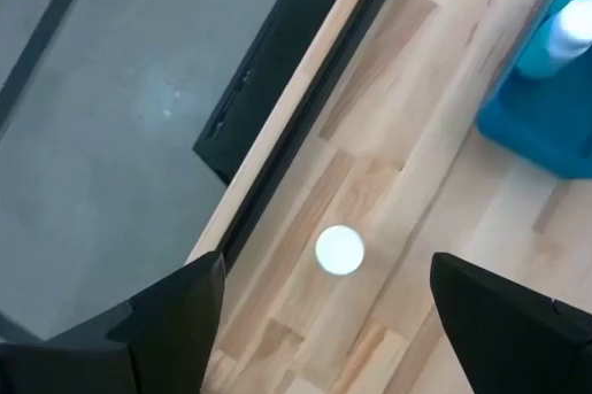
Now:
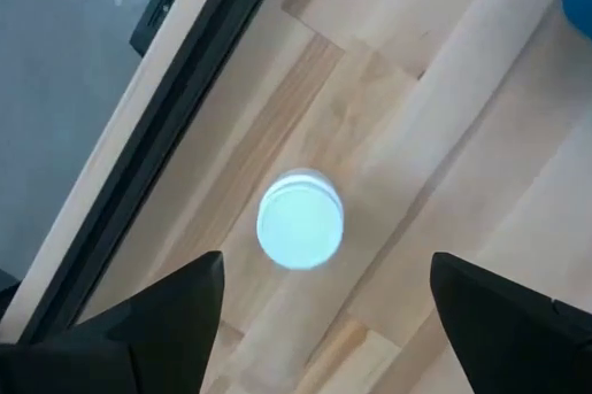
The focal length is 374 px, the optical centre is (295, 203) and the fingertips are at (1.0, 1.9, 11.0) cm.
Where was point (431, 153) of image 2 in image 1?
[414, 211]
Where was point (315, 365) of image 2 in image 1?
[353, 358]
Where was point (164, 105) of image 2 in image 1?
[260, 186]
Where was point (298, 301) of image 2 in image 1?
[339, 311]
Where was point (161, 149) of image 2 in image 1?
[255, 215]
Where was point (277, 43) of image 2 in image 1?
[317, 155]
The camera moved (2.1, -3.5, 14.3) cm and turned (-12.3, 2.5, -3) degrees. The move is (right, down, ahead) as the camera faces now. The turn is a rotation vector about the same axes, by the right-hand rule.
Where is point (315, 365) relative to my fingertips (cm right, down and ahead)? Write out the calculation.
Match in image 1: (353, 358)
Lens distortion: small
Without the rotation = (353, 358) rotated by (12.3, -2.5, 3) degrees = (328, 272)
Disparity in y = 272 − 365 = -93 px
Pixels from centre = 272 − 203 = 69 px
Depth = (focal length × move down − pixels from centre × move ahead) / disparity = (374 × (-3.5) − 69 × 14.3) / (-93) = (-1309 − 986.7) / (-93) = -2295.7 / (-93) = 24.7 cm
Right of the camera = (x − centre x) × depth / focal length = (315 − 295) × 24.7 / 374 = 1.3 cm
Down from the camera = (y − centre y) × depth / focal length = (365 − 203) × 24.7 / 374 = 10.7 cm
From the fingertips = (right, down, depth) − fingertips = (1.3, 10.7, 24.7) − (1.0, 1.9, 11.0) = (0.3, 8.8, 13.7) cm
Is that point where the fingertips would close? no
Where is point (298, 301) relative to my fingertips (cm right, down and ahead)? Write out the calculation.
Match in image 1: (339, 311)
Lens distortion: small
Without the rotation = (339, 311) rotated by (12.3, -2.5, 3) degrees = (318, 229)
Disparity in y = 229 − 301 = -72 px
Pixels from centre = 229 − 203 = 26 px
Depth = (focal length × move down − pixels from centre × move ahead) / disparity = (374 × (-3.5) − 26 × 14.3) / (-72) = (-1309 − 371.8) / (-72) = -1680.8 / (-72) = 23.3 cm
Right of the camera = (x − centre x) × depth / focal length = (298 − 295) × 23.3 / 374 = 0.2 cm
Down from the camera = (y − centre y) × depth / focal length = (301 − 203) × 23.3 / 374 = 6.1 cm
From the fingertips = (right, down, depth) − fingertips = (0.2, 6.1, 23.3) − (1.0, 1.9, 11.0) = (-0.8, 4.2, 12.3) cm
Is that point where the fingertips would close? no
